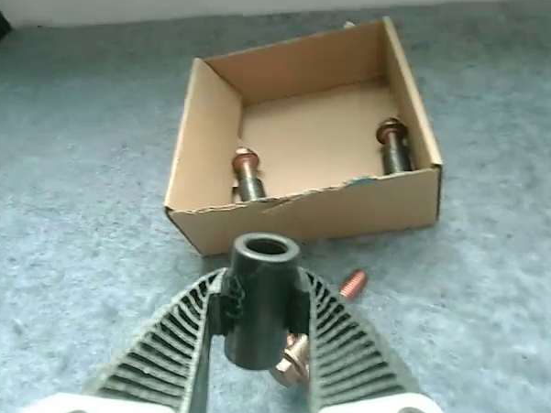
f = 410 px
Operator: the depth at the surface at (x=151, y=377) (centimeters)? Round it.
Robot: about 8 cm
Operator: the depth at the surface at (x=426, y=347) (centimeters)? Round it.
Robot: about 20 cm
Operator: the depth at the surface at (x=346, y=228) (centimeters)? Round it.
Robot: about 25 cm
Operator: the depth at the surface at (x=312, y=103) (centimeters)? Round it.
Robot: about 34 cm
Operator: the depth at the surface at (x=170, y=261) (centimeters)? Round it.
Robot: about 28 cm
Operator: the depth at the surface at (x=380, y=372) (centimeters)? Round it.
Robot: about 8 cm
